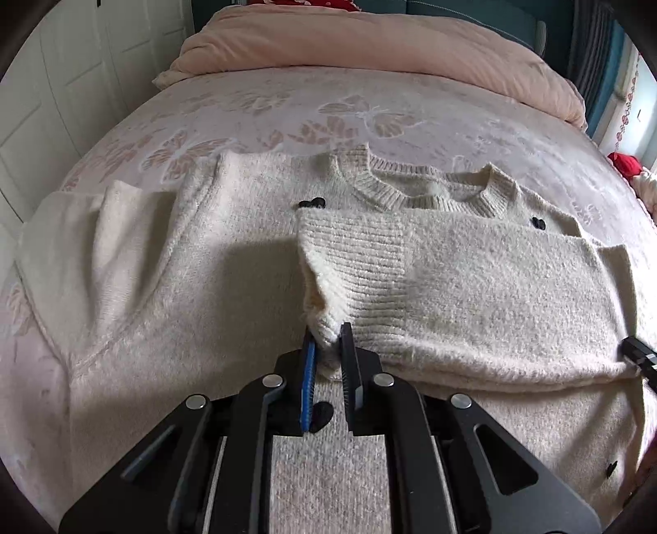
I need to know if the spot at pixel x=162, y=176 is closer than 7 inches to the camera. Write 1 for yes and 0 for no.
0
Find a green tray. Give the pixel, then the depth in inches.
I'd need a view that shows the green tray, and this one doesn't.
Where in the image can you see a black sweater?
I don't see the black sweater anywhere in the frame.
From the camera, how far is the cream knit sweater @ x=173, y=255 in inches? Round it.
I'd say 6 inches.
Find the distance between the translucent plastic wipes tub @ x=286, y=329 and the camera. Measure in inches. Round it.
I can't spot any translucent plastic wipes tub.
